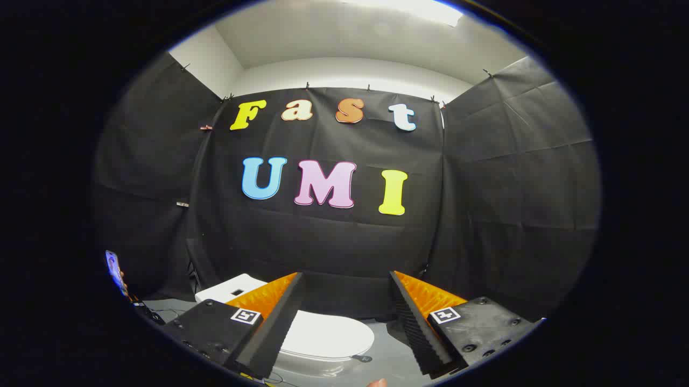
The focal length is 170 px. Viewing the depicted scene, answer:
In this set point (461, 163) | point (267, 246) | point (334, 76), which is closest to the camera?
point (461, 163)

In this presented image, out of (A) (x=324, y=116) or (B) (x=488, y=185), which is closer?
(B) (x=488, y=185)

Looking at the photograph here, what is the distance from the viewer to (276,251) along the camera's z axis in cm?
103.3

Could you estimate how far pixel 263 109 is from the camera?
1112 millimetres

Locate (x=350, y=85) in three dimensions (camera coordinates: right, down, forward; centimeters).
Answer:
(0.6, -106.0, 116.0)

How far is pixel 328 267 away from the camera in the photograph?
3.356 feet

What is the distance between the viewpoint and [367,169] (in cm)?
107.3

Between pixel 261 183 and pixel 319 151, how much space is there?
0.468 meters

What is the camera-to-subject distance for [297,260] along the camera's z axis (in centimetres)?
102.9

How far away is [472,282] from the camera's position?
2.131ft

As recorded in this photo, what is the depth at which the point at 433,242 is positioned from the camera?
103.3cm

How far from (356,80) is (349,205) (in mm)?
1219

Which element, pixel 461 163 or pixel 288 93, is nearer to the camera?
pixel 461 163

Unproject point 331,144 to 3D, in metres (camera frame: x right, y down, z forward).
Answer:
(-0.119, -0.388, 1.091)

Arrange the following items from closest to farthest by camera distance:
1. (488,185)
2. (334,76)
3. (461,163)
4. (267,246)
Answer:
(488,185) < (461,163) < (267,246) < (334,76)

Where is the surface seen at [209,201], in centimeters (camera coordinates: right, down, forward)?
(-111.0, 4.5, 103.9)

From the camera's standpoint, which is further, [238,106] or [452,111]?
[238,106]

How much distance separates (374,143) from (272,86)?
1.165 metres

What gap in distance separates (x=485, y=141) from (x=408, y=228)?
80.4 centimetres

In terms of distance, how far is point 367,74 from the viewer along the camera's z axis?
1.178m

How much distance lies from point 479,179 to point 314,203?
3.301 ft

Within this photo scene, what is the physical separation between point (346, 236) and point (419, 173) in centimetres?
66.2

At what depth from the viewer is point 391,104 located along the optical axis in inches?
44.32
